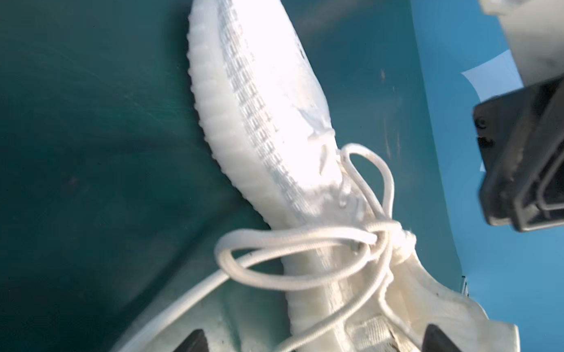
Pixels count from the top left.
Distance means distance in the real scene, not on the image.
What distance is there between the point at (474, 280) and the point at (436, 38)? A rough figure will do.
Roughly 54 centimetres.

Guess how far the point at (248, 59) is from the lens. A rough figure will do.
Roughly 13 centimetres.

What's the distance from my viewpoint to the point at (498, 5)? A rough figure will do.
Roughly 12 centimetres.

